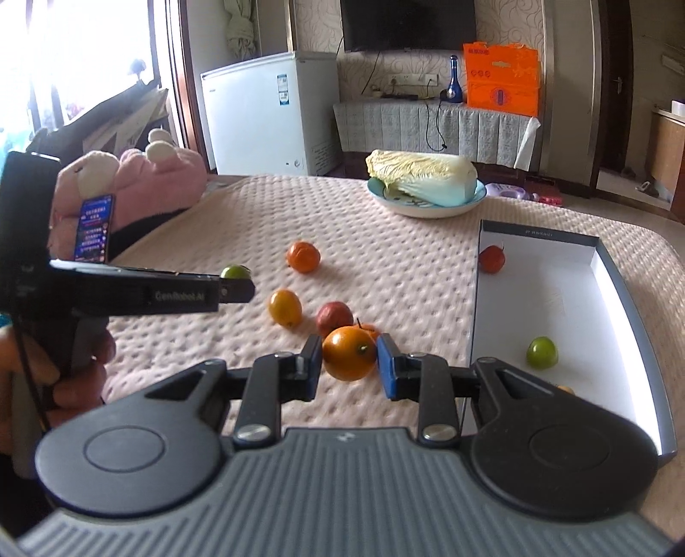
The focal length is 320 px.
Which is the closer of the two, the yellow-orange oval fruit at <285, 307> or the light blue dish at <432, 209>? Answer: the yellow-orange oval fruit
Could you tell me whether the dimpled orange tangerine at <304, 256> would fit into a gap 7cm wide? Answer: yes
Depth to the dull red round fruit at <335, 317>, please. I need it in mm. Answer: around 277mm
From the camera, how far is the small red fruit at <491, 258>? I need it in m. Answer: around 0.337m
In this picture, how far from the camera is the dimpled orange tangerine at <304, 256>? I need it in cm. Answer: around 37.1cm
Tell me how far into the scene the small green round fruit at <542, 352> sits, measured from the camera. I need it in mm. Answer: around 217mm
